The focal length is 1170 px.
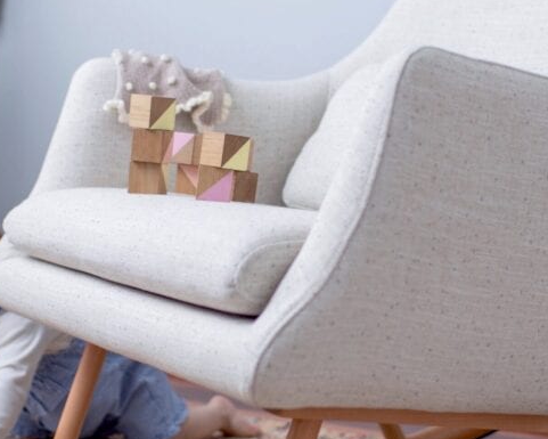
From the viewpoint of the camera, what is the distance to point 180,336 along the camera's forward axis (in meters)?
1.02

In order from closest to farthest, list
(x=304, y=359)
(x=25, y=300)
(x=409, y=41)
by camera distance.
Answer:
1. (x=304, y=359)
2. (x=25, y=300)
3. (x=409, y=41)

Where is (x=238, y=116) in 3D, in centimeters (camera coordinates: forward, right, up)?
(154, -5, 14)

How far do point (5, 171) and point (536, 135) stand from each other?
1700mm

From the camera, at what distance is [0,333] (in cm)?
157

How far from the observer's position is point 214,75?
4.98 feet

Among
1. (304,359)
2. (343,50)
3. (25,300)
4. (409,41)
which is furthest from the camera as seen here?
(343,50)

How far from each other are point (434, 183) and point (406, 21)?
643 mm

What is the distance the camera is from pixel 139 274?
109 cm

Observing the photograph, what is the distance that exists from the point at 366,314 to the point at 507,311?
6.1 inches

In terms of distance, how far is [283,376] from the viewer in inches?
36.5

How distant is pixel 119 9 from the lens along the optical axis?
7.81 feet

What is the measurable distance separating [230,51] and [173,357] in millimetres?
1311

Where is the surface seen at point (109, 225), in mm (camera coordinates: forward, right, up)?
(1156, -162, -6)

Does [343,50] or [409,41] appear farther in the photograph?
[343,50]

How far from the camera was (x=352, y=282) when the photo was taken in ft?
3.07

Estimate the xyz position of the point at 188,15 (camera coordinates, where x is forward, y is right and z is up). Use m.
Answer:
(2.30, -0.17, 0.40)

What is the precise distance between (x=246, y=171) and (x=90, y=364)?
1.02 feet

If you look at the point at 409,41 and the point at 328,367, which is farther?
the point at 409,41

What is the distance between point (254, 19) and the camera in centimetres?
223

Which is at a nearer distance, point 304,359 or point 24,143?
point 304,359

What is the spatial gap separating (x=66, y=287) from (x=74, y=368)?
50cm

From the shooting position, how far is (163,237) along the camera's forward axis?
1.07 m
